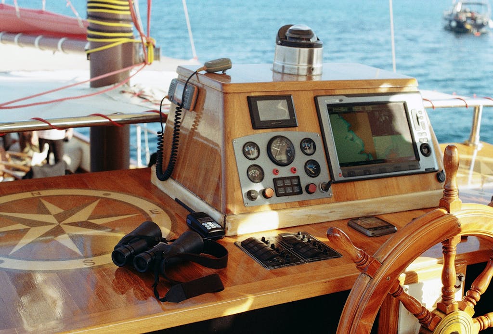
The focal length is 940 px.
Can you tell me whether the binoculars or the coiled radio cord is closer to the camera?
the binoculars
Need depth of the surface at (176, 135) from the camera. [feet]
8.7 feet
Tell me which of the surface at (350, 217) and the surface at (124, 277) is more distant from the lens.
the surface at (350, 217)
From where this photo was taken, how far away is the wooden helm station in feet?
8.2 feet
